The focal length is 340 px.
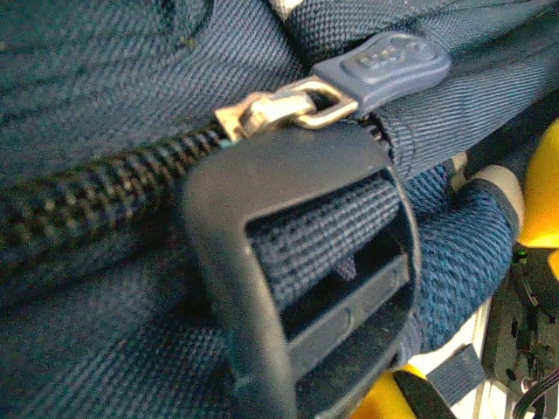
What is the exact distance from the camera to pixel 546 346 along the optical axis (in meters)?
0.269

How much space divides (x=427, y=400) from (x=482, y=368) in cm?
23.5

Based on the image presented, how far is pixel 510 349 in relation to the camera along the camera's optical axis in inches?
10.02

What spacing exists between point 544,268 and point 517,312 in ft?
0.135

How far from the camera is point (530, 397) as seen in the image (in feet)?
0.823

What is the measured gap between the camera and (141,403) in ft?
0.182

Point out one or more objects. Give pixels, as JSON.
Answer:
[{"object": "dark plastic strap buckle", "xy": [297, 279]}, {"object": "metal slider", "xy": [271, 109]}, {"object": "black zipper", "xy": [105, 183]}]

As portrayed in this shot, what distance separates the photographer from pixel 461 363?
0.234m

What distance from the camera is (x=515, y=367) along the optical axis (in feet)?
0.826

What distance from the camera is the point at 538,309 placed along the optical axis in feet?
0.871

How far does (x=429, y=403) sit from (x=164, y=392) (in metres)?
0.044

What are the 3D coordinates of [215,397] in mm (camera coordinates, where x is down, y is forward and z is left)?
(33, 59, 11)

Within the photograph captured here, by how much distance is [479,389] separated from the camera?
23.8 cm

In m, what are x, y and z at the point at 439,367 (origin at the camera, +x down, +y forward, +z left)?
(0.105, 0.225, -0.105)
